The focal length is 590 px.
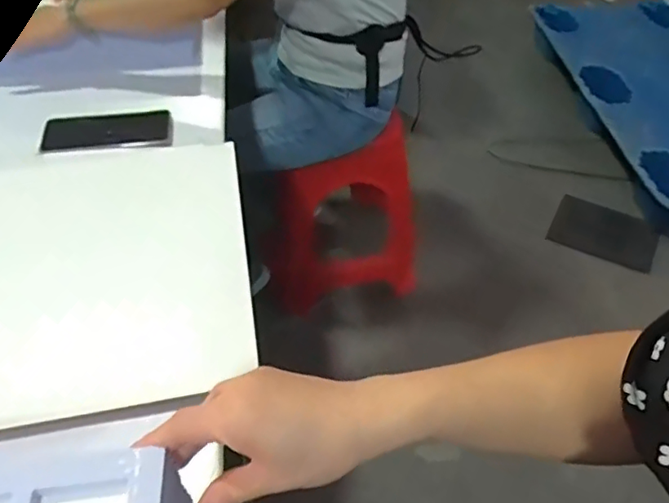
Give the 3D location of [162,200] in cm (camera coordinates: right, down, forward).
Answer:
(-21.5, -6.4, 73.7)

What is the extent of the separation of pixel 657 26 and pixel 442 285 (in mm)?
1359

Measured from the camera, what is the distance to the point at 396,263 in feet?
4.947

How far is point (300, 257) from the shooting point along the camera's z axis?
150.2cm

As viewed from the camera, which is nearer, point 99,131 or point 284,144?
point 99,131

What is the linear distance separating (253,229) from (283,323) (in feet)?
0.922

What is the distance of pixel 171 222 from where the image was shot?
0.730 metres

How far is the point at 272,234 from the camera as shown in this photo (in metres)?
1.474

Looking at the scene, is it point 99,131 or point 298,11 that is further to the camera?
point 298,11

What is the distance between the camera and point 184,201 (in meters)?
0.724

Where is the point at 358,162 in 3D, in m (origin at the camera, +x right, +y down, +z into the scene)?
(0.054, -0.197, 1.310)

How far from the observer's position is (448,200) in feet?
5.220

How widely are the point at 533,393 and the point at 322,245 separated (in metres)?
1.138

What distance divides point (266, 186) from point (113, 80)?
528 millimetres

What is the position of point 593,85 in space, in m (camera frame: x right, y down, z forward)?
(0.849, -0.544, 1.925)

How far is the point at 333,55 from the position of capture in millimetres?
1030

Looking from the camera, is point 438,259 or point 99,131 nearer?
point 99,131

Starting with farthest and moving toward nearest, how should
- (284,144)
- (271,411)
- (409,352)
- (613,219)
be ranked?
(613,219), (409,352), (284,144), (271,411)

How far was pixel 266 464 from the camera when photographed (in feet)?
1.117

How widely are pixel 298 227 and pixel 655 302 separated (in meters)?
0.913

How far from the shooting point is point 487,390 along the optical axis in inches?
14.38

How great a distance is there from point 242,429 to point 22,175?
575 millimetres

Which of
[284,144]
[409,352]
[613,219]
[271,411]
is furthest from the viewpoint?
[613,219]
